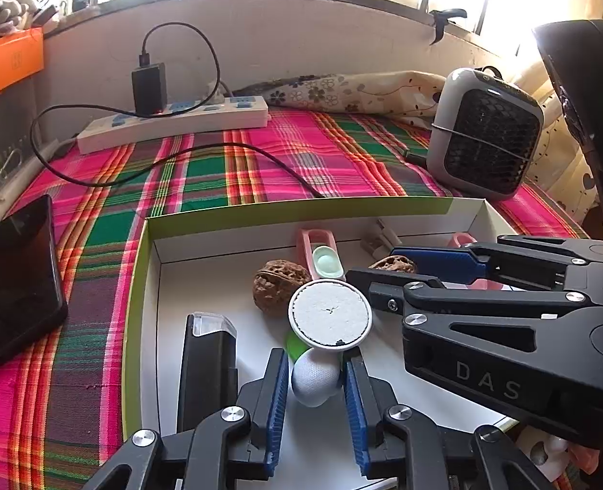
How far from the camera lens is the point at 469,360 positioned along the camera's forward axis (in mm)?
63

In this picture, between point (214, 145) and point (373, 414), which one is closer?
point (373, 414)

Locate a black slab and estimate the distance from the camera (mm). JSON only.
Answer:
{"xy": [208, 368], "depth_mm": 97}

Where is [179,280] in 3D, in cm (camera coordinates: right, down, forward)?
(-7.0, 1.9, 15.8)

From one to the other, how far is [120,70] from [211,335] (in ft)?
1.553

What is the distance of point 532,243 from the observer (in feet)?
0.393

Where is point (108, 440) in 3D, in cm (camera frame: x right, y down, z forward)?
(-8.8, 8.3, 8.9)

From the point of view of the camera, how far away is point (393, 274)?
125 millimetres

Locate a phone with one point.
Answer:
(23, 277)

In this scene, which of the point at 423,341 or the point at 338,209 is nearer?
the point at 423,341

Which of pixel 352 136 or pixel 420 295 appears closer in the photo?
pixel 420 295

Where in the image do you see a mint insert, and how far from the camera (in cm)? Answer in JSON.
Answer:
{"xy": [321, 255], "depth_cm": 15.2}

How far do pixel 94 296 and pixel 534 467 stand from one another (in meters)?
0.213

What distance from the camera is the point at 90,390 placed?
0.344 feet

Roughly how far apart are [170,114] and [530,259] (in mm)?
372

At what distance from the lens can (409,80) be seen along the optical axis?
38.8 centimetres

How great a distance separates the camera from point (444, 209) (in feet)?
0.651

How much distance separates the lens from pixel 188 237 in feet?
0.520

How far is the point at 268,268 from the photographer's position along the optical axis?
142 mm

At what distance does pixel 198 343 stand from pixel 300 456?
6.1 cm
